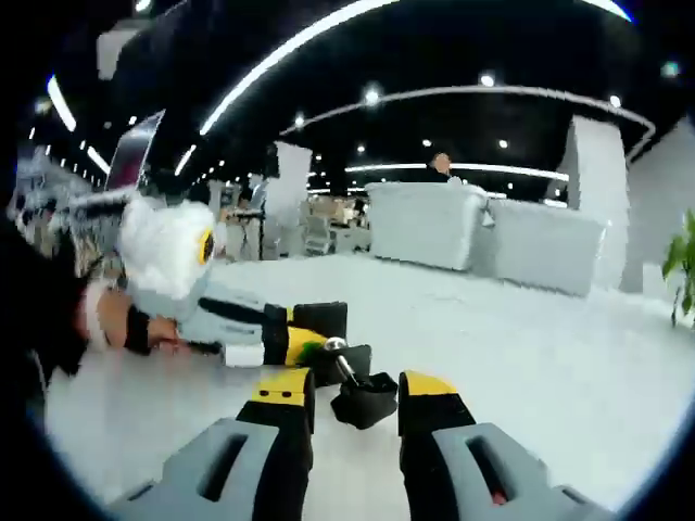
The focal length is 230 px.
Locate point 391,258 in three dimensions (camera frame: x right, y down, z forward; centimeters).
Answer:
(12.0, -0.8, 83.2)

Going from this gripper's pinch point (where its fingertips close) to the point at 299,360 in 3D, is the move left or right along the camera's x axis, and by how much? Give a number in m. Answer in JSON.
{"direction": "left", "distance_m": 0.059}

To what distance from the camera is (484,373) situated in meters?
0.170

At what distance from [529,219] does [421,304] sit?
1.401ft

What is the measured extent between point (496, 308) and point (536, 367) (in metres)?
0.200

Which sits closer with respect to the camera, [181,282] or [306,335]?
[181,282]

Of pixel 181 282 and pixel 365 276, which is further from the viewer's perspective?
pixel 365 276

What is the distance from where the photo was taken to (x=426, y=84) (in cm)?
223.5

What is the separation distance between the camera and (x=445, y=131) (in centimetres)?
342.7

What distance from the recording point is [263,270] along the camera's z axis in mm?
521

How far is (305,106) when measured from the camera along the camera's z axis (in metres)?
3.045

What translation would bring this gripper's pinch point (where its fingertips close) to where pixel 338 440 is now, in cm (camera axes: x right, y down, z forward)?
(-2.3, 5.2, -2.1)

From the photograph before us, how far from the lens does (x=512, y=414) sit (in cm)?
11.1

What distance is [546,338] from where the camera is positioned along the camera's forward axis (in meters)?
0.222

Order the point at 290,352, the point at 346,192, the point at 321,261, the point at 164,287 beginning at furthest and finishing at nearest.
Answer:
the point at 346,192, the point at 321,261, the point at 290,352, the point at 164,287

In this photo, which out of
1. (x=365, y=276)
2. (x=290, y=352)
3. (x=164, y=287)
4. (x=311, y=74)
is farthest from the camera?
(x=311, y=74)

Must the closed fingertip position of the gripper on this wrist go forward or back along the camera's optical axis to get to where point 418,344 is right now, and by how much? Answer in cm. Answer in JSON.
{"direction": "forward", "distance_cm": 10.5}

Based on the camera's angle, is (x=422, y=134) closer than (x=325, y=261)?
No

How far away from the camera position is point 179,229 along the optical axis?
0.110 meters

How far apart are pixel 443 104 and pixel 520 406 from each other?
3.738 meters

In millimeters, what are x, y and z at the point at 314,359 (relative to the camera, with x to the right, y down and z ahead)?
(-33, 73, 156)

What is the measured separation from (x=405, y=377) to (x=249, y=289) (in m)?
0.354

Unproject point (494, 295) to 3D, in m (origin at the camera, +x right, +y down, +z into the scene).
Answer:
(0.298, 0.076, 0.436)

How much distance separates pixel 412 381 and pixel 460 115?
155.08 inches

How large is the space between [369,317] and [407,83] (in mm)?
3207

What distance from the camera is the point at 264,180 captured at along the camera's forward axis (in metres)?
1.635

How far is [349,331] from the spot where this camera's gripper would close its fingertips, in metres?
0.137
